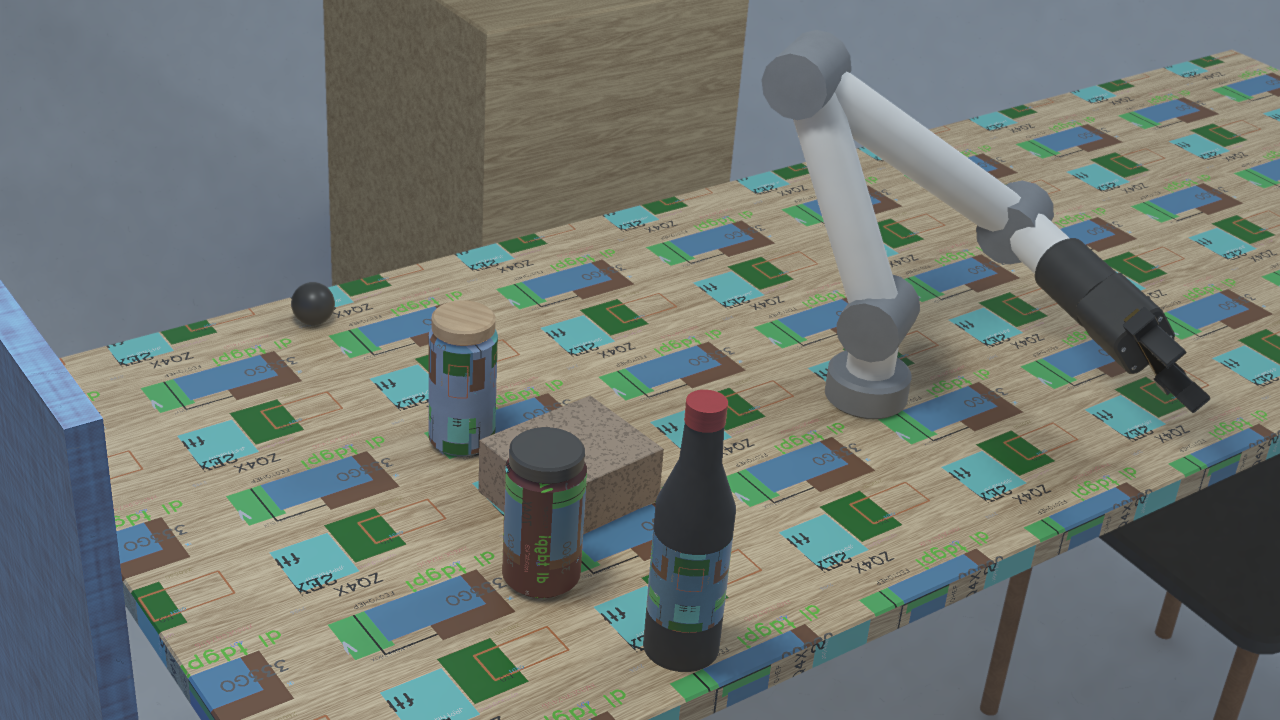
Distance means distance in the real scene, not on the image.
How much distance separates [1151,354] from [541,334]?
1.923 feet

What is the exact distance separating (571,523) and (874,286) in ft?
1.336

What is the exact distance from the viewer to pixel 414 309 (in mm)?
1765

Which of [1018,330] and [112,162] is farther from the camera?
[112,162]

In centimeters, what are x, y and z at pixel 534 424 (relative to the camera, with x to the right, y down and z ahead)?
(-9.1, 5.6, 150.8)

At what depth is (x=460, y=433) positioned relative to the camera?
1.535 meters

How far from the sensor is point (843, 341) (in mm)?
1623

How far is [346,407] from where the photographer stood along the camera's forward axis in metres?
1.609

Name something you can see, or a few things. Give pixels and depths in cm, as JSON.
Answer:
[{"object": "bottle", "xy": [691, 544], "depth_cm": 127.1}, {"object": "ball", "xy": [312, 303], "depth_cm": 169.8}]

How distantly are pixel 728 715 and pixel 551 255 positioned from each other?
1.018 metres

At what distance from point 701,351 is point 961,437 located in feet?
0.895

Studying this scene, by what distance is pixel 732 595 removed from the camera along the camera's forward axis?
1.419m

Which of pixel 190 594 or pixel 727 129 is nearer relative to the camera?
pixel 190 594

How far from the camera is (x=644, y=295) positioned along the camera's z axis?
182.0cm

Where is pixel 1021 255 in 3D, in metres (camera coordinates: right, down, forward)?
(0.367, -0.100, 1.672)

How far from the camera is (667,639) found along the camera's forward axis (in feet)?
4.343

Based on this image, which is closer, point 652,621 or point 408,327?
point 652,621

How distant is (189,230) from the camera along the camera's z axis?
12.404 feet
